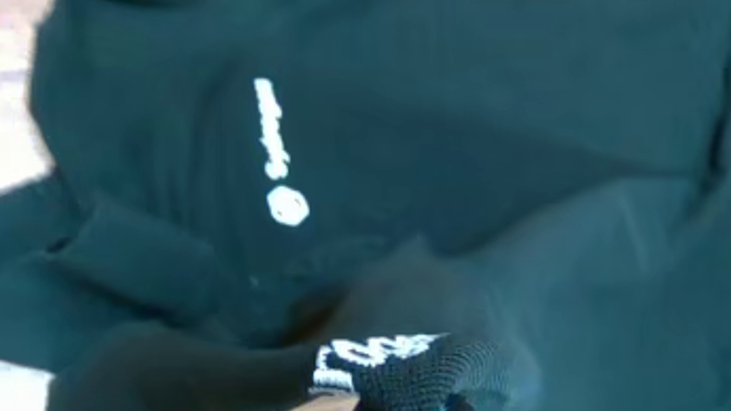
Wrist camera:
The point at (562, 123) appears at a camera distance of 0.500 meters.
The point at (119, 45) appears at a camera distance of 0.425 meters.
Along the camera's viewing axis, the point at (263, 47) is 0.452 meters out.
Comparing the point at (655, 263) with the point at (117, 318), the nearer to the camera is the point at (117, 318).
